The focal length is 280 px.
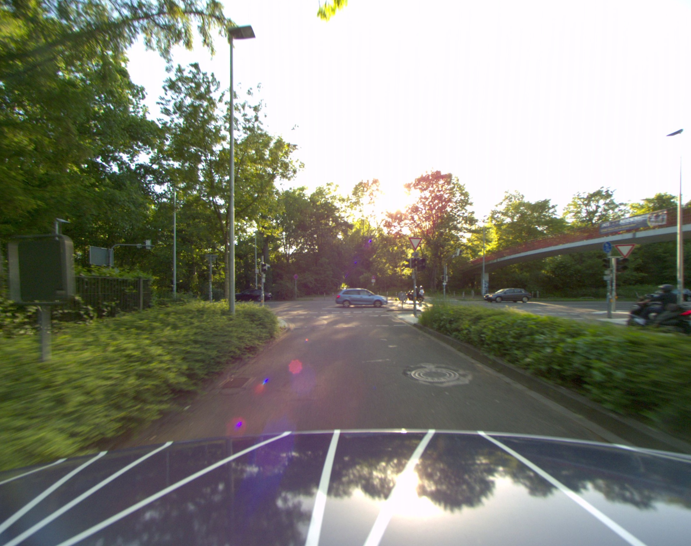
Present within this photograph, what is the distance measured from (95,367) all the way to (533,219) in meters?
55.9

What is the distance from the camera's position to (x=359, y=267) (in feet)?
193

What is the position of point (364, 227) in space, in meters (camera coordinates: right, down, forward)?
(4.79, -11.90, 75.81)

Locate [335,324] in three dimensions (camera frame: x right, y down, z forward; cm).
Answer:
(-51, 253, 1366)

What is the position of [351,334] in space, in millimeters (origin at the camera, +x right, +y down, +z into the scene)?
(192, 2336, 10476)

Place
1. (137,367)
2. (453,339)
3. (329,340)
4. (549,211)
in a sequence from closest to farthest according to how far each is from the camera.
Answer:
(137,367) < (453,339) < (329,340) < (549,211)

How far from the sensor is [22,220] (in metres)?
7.72

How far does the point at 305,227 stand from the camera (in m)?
51.0

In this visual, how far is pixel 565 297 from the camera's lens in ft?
124

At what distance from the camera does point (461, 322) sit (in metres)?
7.72

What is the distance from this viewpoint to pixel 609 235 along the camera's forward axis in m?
24.3

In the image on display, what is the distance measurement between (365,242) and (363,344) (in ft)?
186

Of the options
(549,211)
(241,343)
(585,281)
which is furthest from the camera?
(549,211)

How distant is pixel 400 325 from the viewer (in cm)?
1267

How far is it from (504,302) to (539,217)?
26687 millimetres

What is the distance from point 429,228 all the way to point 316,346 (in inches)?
1658

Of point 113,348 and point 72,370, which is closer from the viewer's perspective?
point 72,370

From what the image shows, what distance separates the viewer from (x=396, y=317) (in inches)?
622

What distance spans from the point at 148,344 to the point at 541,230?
59.1 meters

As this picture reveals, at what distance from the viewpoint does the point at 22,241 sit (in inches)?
323

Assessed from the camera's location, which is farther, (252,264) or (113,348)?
(252,264)

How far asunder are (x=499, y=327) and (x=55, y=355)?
7.72 m

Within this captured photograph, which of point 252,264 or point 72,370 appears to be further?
point 252,264
